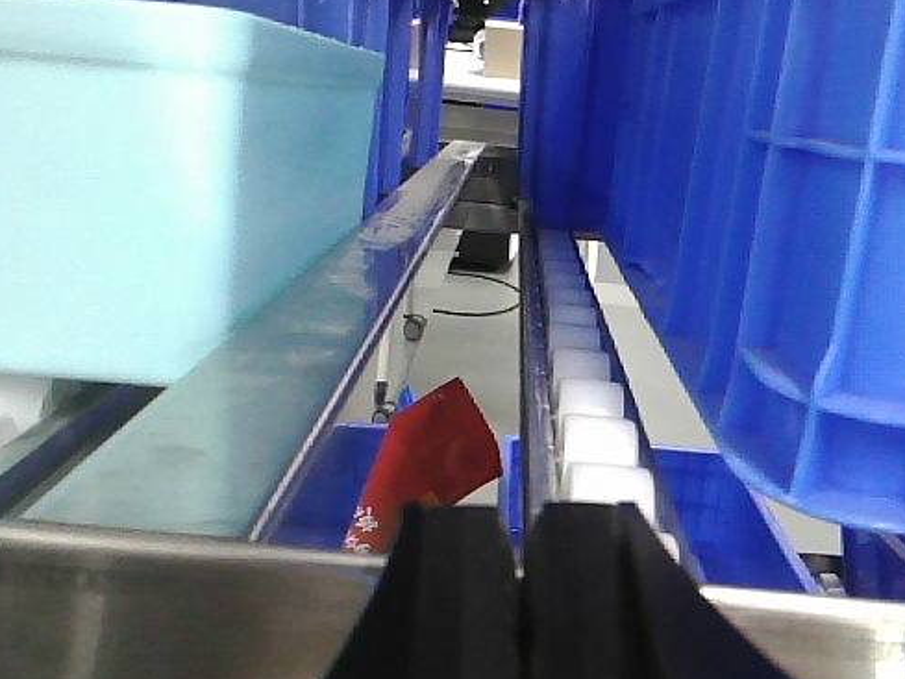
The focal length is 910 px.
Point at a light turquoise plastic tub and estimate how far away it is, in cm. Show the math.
Location: (137, 161)
Endpoints: (123, 380), (154, 2)
Span in the image = sqrt((154 - 123)^2 + (380 - 2)^2) = 379 px
Physical span ≈ 11.3 cm
Distance from the camera = focal length * physical span / span in the image = 910 * 11.3 / 379 = 27.1 cm
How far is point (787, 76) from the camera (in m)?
0.23
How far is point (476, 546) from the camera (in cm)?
9.6
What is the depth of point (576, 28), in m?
0.58
